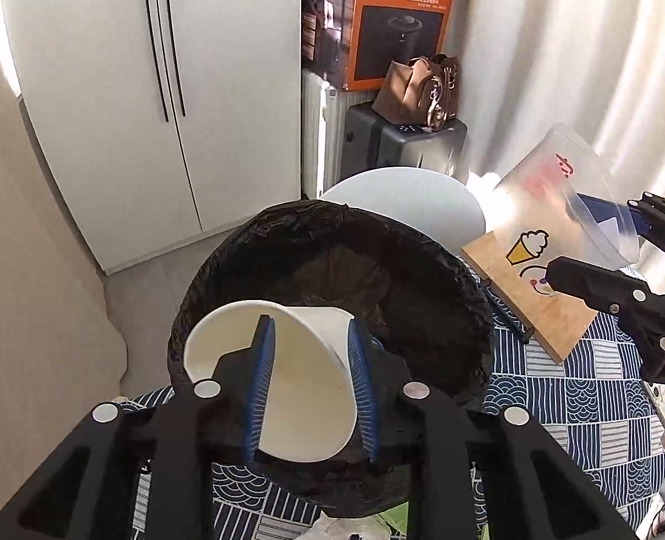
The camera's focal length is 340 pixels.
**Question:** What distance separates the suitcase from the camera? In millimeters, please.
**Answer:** 988 mm

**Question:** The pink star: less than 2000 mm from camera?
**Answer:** not in view

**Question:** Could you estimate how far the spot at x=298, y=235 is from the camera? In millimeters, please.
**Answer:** 323 mm

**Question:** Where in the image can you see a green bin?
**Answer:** no green bin in view

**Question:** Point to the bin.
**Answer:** x=420, y=305

